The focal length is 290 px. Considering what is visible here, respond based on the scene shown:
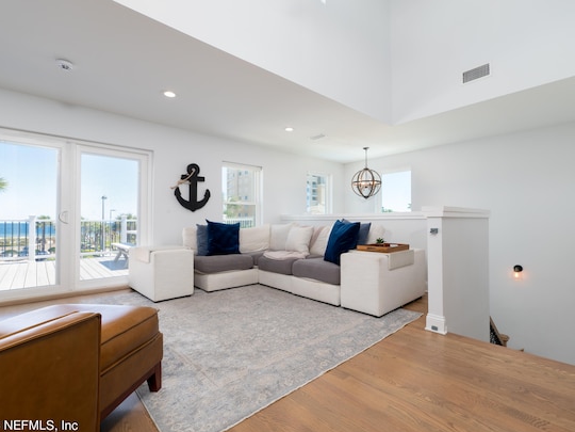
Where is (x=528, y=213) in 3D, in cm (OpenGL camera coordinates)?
(378, 3, -426)

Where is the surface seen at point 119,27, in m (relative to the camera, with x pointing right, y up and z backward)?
(-1.29, 1.46, -2.30)

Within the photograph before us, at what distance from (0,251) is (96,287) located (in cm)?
107

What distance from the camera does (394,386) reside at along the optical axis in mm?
1642

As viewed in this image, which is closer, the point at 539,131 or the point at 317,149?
the point at 539,131

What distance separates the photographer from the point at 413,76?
13.4 ft

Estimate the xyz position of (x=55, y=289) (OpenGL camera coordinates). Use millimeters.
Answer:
(-2925, -936, -3781)

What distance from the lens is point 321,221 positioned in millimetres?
5082

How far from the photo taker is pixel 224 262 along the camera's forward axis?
13.1ft

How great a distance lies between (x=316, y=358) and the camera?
200cm

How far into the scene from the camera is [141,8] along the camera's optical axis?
213 centimetres

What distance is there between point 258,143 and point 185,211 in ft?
6.15

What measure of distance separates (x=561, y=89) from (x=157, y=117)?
5.06 meters

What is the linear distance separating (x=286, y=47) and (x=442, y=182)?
12.7ft

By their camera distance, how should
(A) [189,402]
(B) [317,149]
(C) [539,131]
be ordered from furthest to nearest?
(B) [317,149] → (C) [539,131] → (A) [189,402]

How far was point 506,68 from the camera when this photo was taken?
3230mm

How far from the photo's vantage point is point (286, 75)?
303cm

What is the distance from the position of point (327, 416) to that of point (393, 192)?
18.0ft

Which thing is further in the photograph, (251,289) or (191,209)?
(191,209)

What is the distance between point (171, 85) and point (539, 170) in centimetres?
528

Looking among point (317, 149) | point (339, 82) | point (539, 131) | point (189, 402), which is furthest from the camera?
point (317, 149)

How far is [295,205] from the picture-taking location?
20.8 feet
